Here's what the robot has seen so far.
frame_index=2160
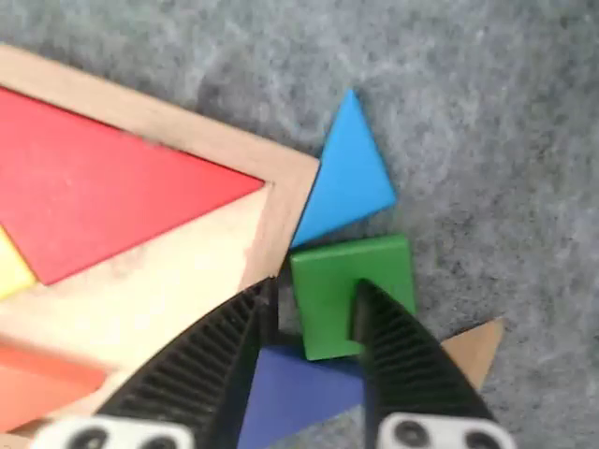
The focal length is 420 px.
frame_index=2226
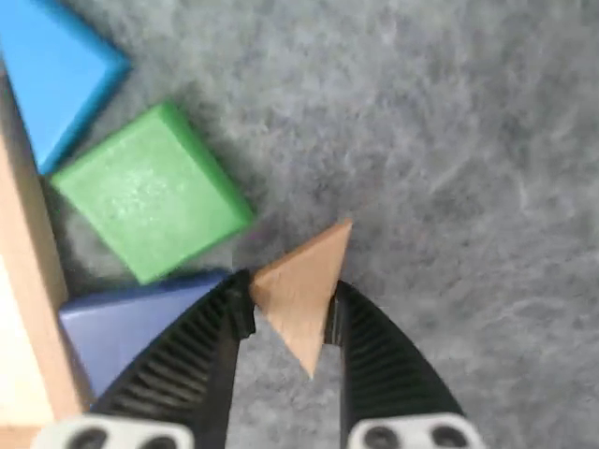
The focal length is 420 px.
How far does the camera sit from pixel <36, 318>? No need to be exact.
I'd say 5 inches.
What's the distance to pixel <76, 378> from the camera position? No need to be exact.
5 inches.
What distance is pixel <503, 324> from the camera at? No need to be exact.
Its depth is about 5 inches.
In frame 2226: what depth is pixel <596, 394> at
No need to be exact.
Maybe 5 inches.
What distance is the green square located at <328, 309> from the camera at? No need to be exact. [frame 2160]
Around 5 inches.
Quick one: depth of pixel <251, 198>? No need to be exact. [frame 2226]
Roughly 5 inches from the viewpoint.
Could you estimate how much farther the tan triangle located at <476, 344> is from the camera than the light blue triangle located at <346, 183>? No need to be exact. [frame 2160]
Estimated 1 inch.
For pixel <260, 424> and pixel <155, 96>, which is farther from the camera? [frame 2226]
Pixel <260, 424>.
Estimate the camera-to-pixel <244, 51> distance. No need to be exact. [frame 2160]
Looks like 5 inches.
